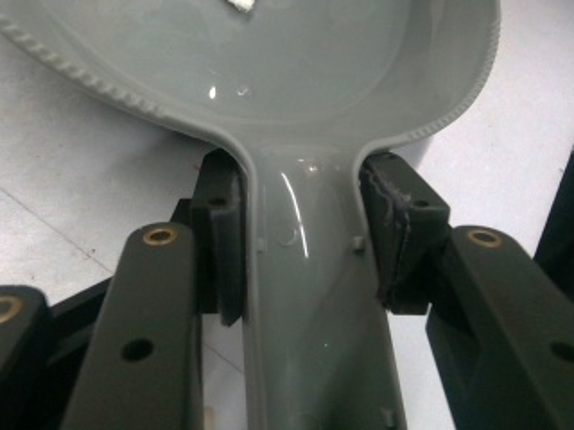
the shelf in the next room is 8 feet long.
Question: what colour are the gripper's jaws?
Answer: the gripper's jaws are black.

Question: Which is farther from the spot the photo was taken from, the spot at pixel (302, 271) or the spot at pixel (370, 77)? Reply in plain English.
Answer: As for the spot at pixel (302, 271) and the spot at pixel (370, 77), the farther away is the spot at pixel (370, 77).

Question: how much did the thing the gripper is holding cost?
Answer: i can't tell its price from the photo.

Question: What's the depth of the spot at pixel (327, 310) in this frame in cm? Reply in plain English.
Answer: The camera is separated from the spot at pixel (327, 310) by 8.2 cm.

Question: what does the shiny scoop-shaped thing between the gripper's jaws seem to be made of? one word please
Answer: plastic

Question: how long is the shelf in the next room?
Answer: the shelf in the next room is 8 feet long.

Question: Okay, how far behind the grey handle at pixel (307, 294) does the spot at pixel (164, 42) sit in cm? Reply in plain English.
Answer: Compared with the grey handle at pixel (307, 294), the spot at pixel (164, 42) is farther from the lens by 2.6 cm.

